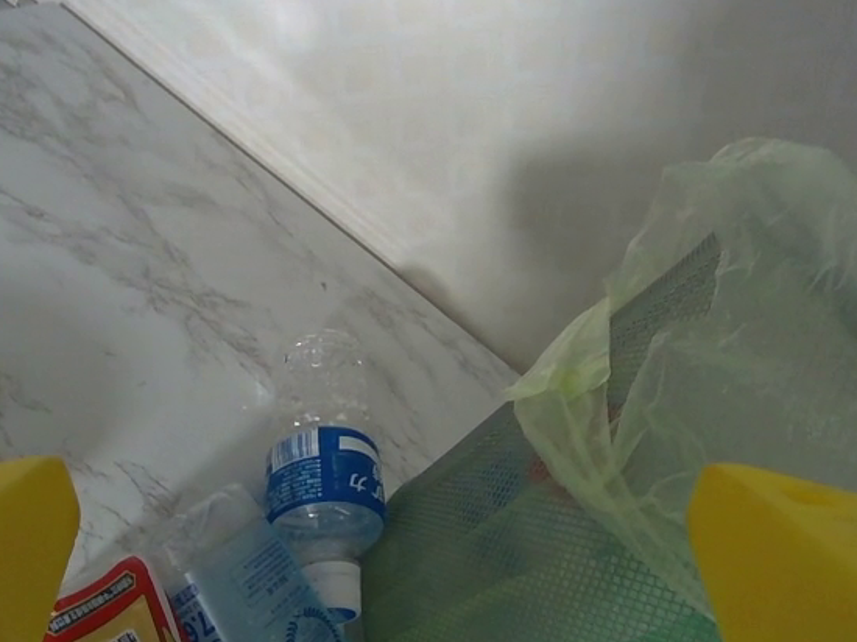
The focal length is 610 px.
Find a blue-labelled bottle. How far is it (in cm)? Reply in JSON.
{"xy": [323, 465], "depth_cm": 31.3}
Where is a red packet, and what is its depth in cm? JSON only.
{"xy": [112, 631], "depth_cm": 20.7}
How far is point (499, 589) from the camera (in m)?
0.255
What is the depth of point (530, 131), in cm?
51.0
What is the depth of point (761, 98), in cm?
45.8
